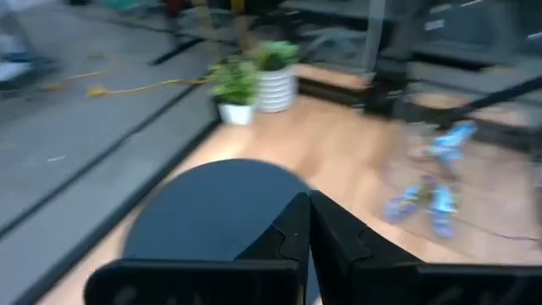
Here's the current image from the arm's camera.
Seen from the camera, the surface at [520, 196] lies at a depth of 55.5 centimetres.
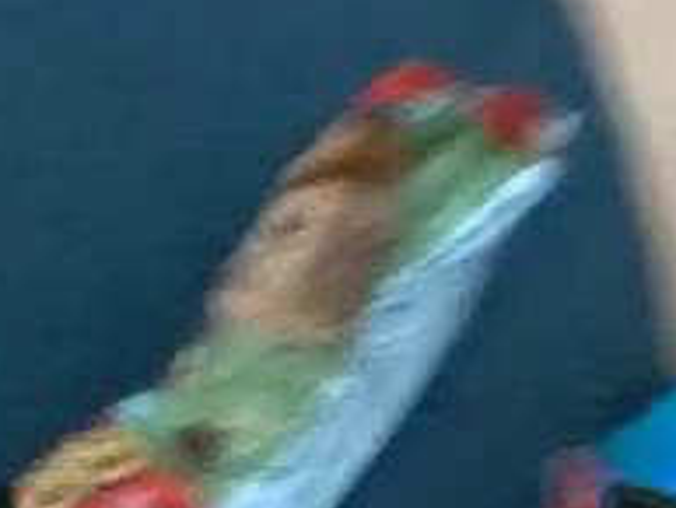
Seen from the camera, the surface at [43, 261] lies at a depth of 18.1 centimetres.
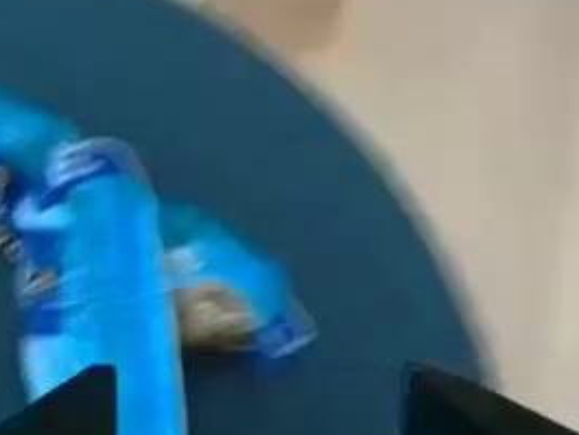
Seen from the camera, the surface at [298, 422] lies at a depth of 21.1 centimetres.
